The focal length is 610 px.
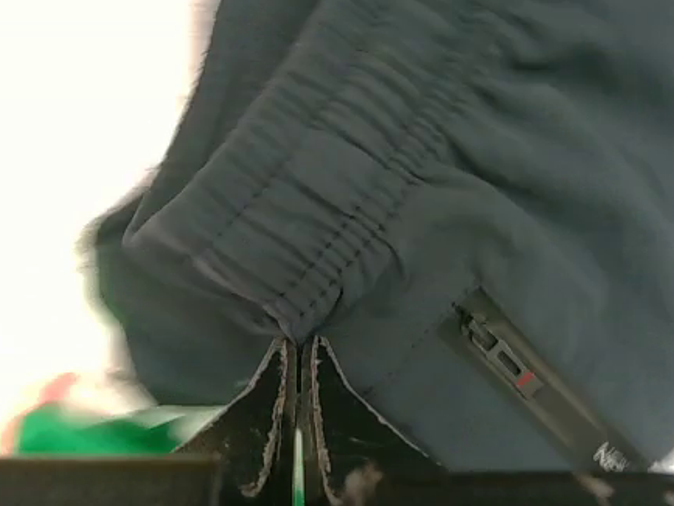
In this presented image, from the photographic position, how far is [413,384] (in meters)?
0.21

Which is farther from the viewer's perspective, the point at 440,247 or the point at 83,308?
the point at 83,308

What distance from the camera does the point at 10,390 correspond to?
321 mm

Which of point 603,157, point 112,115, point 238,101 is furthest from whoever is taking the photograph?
point 112,115

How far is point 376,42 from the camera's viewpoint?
0.21 meters

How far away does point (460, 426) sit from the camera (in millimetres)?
207

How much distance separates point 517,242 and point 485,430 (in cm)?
6.5

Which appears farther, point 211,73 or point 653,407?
point 211,73

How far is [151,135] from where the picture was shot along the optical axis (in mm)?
283

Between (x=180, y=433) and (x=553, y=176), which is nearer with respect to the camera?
(x=553, y=176)

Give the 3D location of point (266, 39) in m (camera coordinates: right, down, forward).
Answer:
(-0.028, -0.083, 0.238)

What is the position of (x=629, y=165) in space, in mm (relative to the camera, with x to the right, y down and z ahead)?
(96, -29, 205)

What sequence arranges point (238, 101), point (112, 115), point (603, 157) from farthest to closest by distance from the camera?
point (112, 115), point (238, 101), point (603, 157)

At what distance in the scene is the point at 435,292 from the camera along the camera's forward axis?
0.675 feet

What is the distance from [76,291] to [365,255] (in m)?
0.17

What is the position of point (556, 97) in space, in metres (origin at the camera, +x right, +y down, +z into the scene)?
(0.073, -0.052, 0.207)

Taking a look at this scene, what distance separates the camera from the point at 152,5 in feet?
0.93

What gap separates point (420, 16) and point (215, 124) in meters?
0.09

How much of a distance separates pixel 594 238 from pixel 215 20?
0.17m

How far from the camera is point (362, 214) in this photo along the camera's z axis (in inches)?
8.01

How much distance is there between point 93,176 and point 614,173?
0.759ft

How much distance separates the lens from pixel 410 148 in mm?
208
